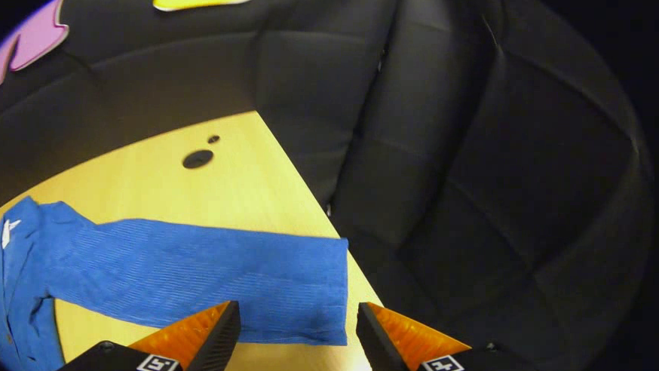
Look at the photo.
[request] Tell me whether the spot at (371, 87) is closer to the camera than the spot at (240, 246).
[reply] no
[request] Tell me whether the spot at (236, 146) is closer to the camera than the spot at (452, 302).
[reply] yes
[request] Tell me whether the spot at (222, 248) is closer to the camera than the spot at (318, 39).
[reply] yes
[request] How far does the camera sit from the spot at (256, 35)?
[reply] Somewhere near 35.0cm.
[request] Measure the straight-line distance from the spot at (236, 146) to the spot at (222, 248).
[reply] Best guess: 22.7cm.
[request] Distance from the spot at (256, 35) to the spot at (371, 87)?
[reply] It comes to 30.3cm.
